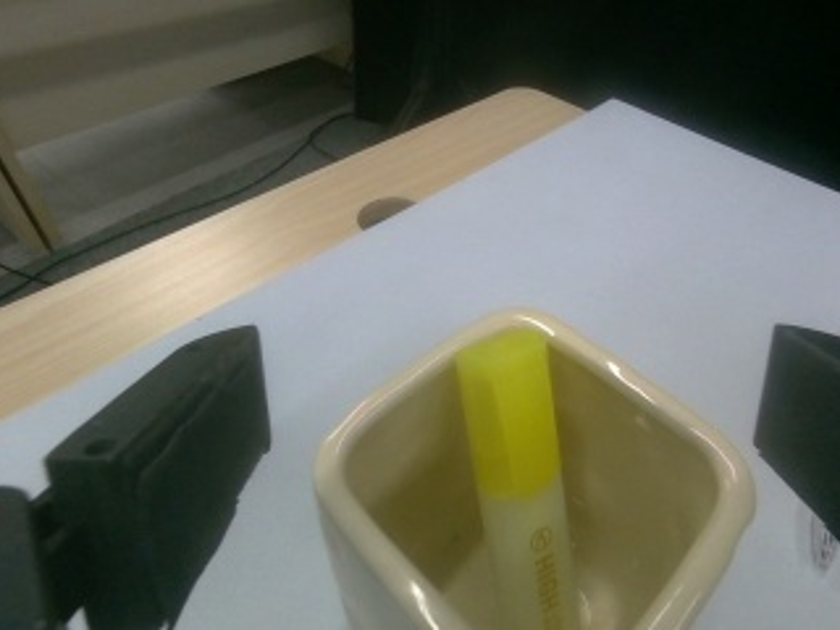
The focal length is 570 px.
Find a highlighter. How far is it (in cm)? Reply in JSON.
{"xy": [505, 360], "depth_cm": 14.3}
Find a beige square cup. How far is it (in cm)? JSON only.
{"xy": [660, 486], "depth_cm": 15.2}
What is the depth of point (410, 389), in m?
0.143
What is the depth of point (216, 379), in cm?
7.9
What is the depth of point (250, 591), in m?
0.206
